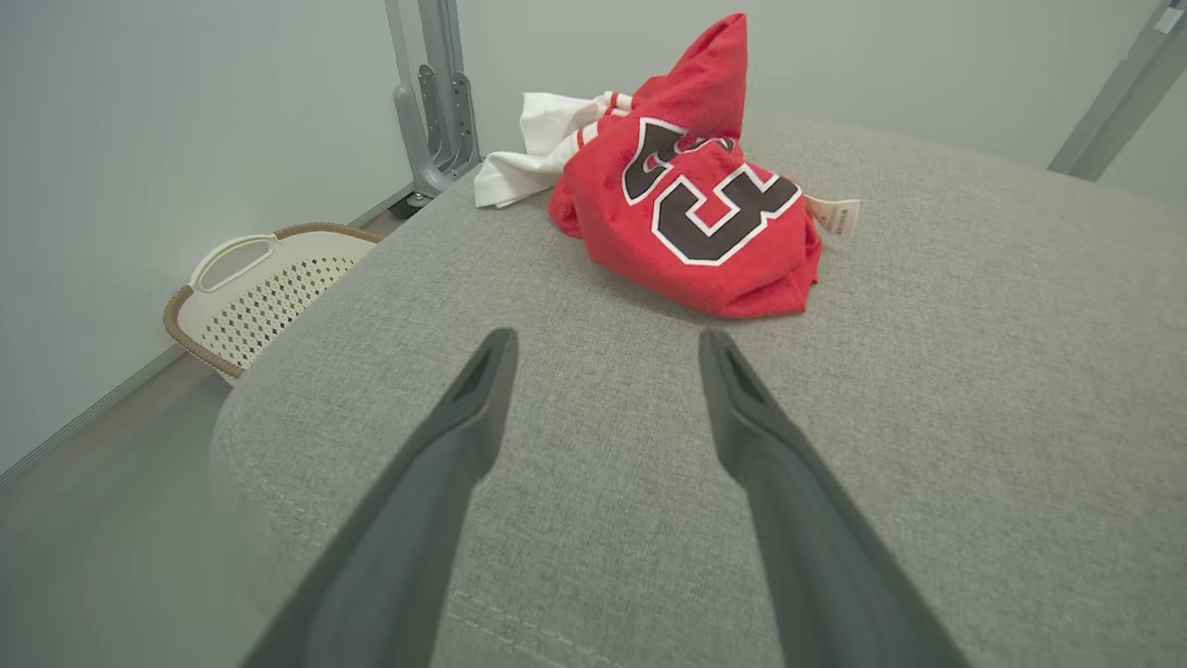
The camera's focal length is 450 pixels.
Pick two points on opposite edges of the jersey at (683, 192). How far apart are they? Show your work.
Real span ≈ 10.7 cm
Endpoints: (567, 234), (757, 167)
Span in pixels = √((757 − 567)² + (234 − 167)²) = 201 px
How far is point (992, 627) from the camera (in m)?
0.14
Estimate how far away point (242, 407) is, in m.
0.20
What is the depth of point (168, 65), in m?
0.44
